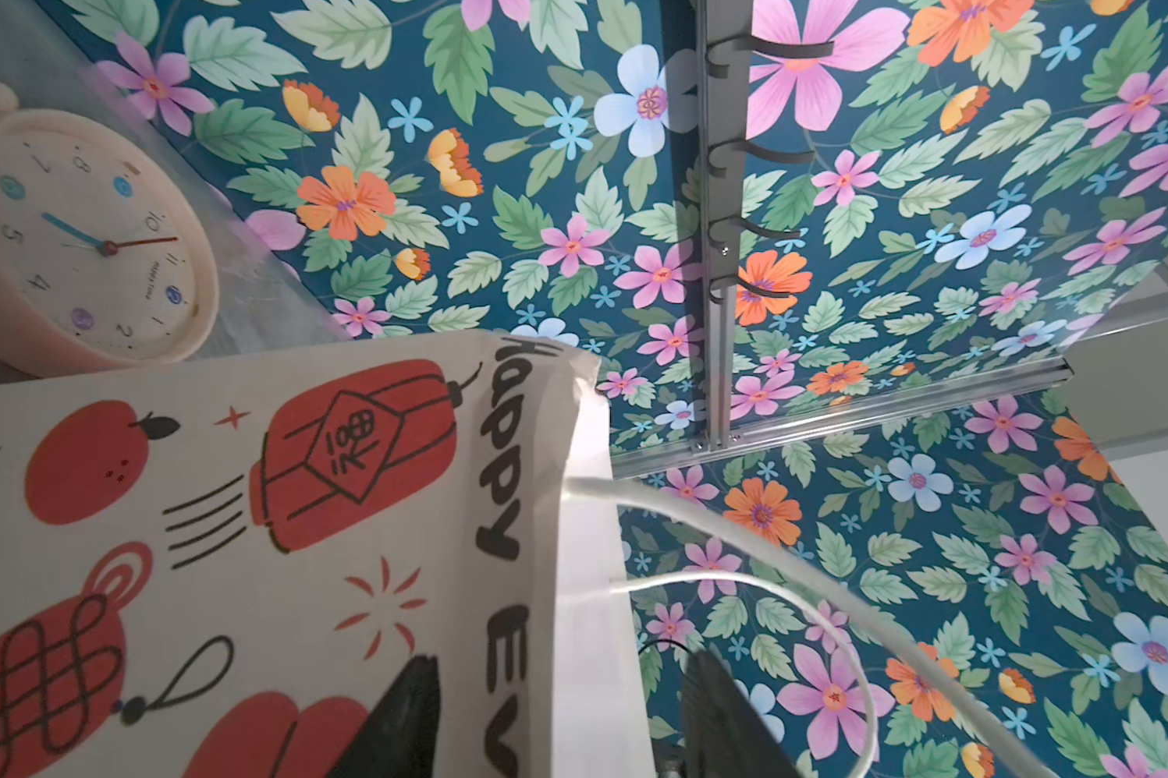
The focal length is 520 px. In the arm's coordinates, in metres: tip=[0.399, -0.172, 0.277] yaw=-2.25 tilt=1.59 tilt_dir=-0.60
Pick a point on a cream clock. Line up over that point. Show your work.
Cream clock: at (47, 234)
Going straight down, the gripper lands at: (245, 760)
Error right in the picture ≈ -0.117 m
Error up in the picture ≈ 0.187 m
Picture right, in the arm's axes = (cos(yaw), sin(yaw)) = (cos(-2.25), sin(-2.25)) = (-0.628, -0.778)
Picture up, in the arm's axes = (-sin(yaw), cos(yaw)) = (0.778, -0.628)
Move = error right × picture right + error up × picture up = -0.117 × (-0.628, -0.778) + 0.187 × (0.778, -0.628) = (0.219, -0.026) m
Goal = tip + move = (0.399, -0.172) + (0.219, -0.026) = (0.618, -0.198) m
Length of the move = √(0.219² + (-0.026)²) = 0.221 m
Lined up to begin with (within 0.02 m)? 0.221 ≥ 0.02, so no
